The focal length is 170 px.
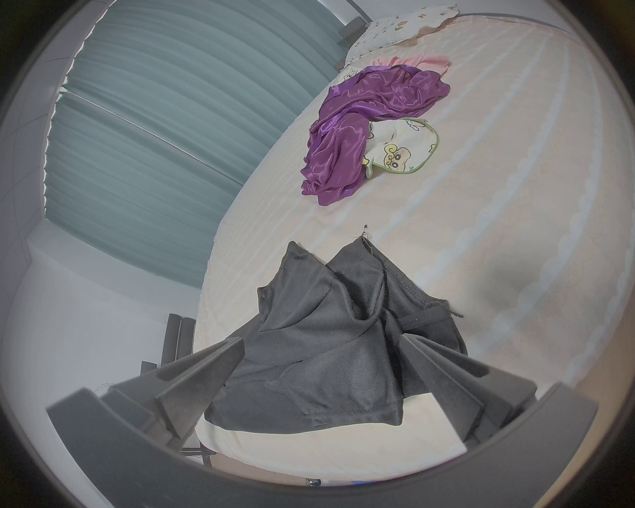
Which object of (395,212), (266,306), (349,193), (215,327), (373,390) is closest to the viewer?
(373,390)

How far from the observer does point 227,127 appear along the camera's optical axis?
3.603 ft

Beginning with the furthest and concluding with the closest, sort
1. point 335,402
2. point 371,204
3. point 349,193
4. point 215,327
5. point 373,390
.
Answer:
point 215,327, point 349,193, point 371,204, point 335,402, point 373,390

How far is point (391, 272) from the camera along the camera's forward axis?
0.17 m

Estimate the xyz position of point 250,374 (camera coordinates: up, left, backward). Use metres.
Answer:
(-0.215, 0.120, -0.258)

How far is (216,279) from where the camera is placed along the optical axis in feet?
2.30

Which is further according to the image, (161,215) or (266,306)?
(161,215)

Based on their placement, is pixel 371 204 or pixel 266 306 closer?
pixel 371 204

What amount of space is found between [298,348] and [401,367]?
13.2 cm

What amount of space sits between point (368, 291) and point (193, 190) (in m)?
1.82

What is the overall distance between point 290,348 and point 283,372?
0.118 feet

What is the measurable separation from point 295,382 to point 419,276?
18.8cm

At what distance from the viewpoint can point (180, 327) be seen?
5.105ft

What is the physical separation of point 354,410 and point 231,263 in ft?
1.99

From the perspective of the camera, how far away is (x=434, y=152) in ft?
0.59

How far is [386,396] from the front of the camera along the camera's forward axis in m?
0.11

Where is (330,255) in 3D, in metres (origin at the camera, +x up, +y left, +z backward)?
(-0.002, -0.019, -0.246)

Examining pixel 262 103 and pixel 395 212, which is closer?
pixel 395 212

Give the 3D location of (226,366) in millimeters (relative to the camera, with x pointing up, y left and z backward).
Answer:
(-55, 45, -70)

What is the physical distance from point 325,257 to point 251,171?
59.56 inches

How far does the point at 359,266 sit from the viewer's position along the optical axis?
19.6 cm

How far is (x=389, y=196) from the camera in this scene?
21.1cm

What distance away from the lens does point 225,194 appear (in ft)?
4.86
